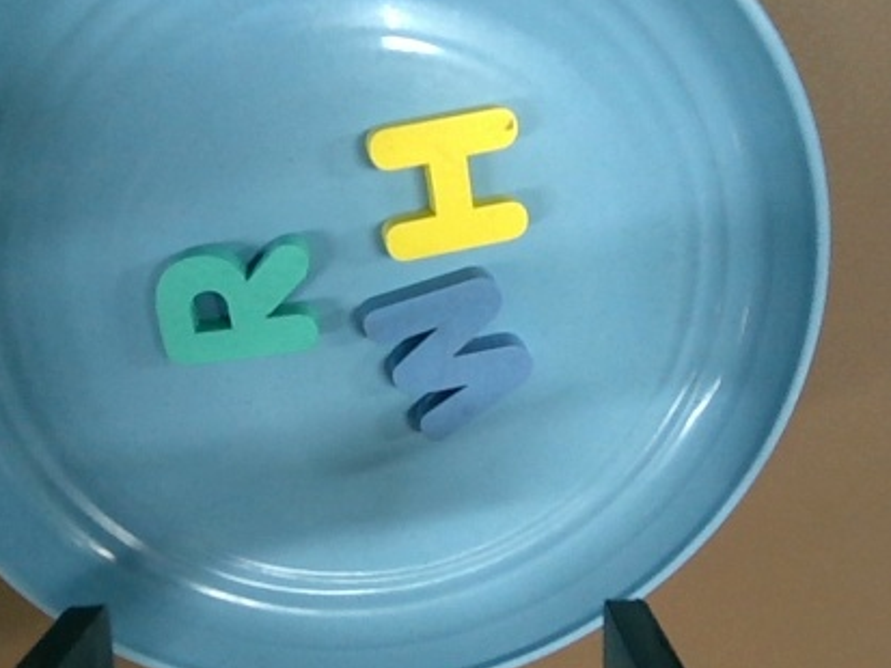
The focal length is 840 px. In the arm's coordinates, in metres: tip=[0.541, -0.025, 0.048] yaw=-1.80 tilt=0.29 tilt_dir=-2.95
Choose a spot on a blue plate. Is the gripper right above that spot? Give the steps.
Blue plate: pixel (44, 67)
Where the gripper would land: (345, 476)
Offset right in the image ≈ -0.054 m
Offset up in the image ≈ 0.100 m
Image right, in the arm's axes = (cos(yaw), sin(yaw)) = (cos(-1.80), sin(-1.80)) = (-0.227, -0.974)
Image up, in the arm's axes = (-sin(yaw), cos(yaw)) = (0.974, -0.227)
Move = offset right × image right + offset up × image up = -0.054 × (-0.227, -0.974) + 0.100 × (0.974, -0.227) = (0.110, 0.030) m
Target = tip + move = (0.541, -0.025) + (0.110, 0.030) = (0.651, 0.005) m
Distance to move = √(0.110² + 0.030²) = 0.114 m
Lined up (within 0.02 m)? 0.114 ≥ 0.02, so no
